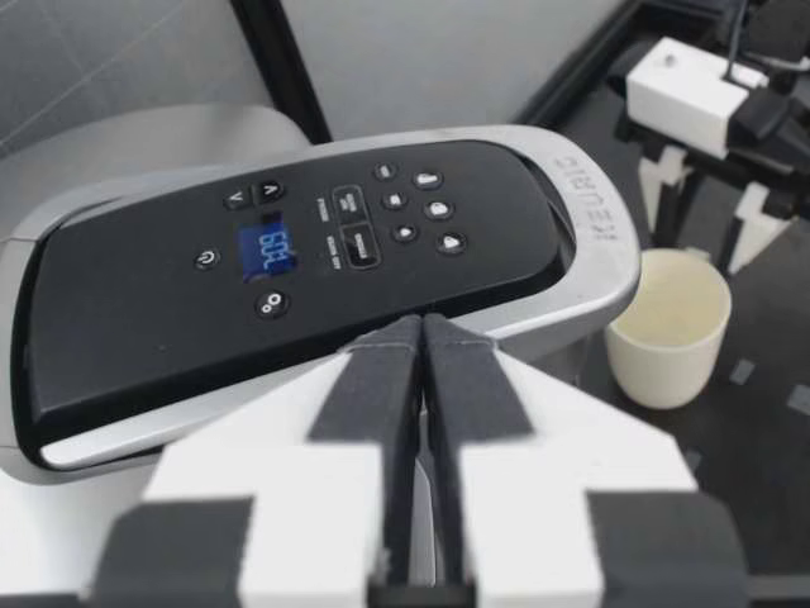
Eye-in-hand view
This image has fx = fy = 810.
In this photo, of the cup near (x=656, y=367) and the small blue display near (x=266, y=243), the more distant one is the cup.
